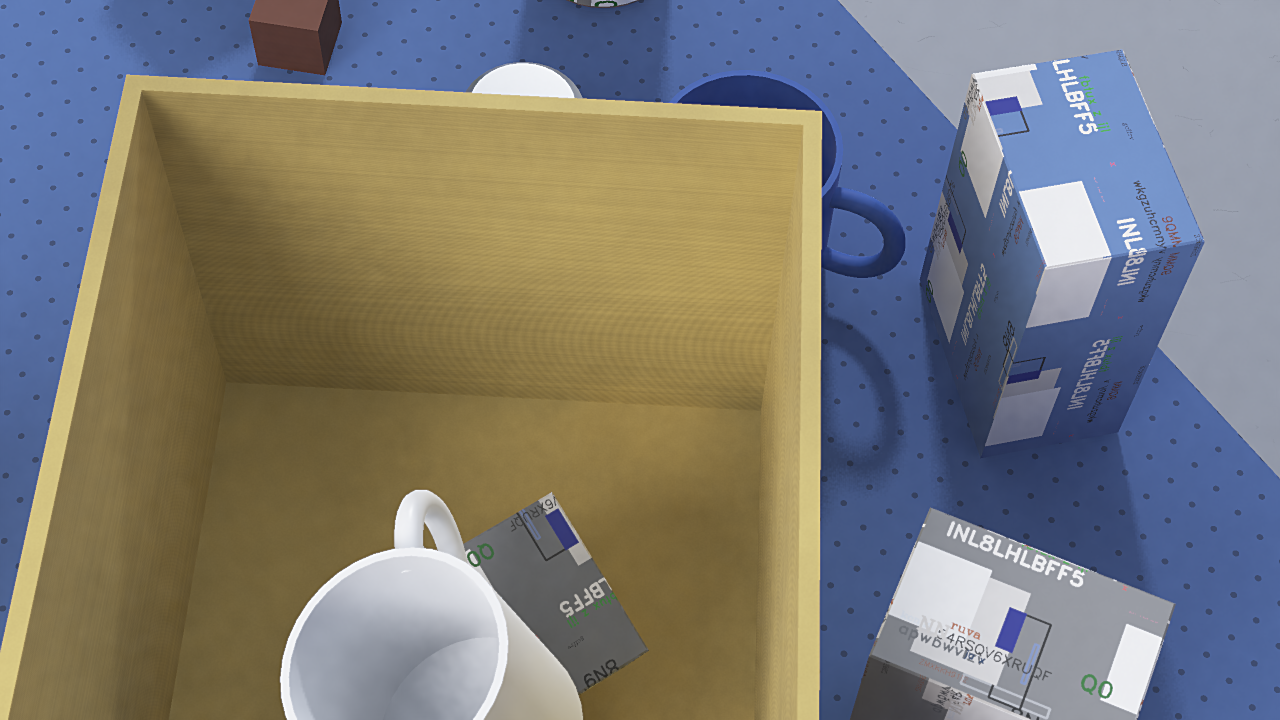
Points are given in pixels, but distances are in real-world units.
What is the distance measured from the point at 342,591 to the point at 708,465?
0.262 m

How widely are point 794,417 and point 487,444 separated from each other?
24.4cm

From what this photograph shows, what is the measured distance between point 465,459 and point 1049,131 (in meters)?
0.297

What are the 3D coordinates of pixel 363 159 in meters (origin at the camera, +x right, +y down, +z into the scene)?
(-0.107, -0.078, 0.814)

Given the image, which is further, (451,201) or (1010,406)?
(1010,406)

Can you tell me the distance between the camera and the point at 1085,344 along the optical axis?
888 millimetres

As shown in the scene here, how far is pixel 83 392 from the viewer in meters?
0.725

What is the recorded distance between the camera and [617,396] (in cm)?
96.3

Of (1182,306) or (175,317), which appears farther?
(1182,306)

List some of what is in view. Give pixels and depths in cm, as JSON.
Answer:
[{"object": "mug", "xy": [419, 639], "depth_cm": 78.1}]

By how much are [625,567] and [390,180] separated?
21.1 centimetres

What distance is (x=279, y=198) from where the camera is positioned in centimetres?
84.0

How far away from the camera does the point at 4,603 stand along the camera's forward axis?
91.4 cm

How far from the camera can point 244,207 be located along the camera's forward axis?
33.32 inches

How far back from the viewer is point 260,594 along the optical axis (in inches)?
36.06

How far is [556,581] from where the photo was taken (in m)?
0.817

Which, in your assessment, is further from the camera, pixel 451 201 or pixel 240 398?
pixel 240 398

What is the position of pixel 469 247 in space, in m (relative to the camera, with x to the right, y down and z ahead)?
(-0.070, -0.046, 0.863)
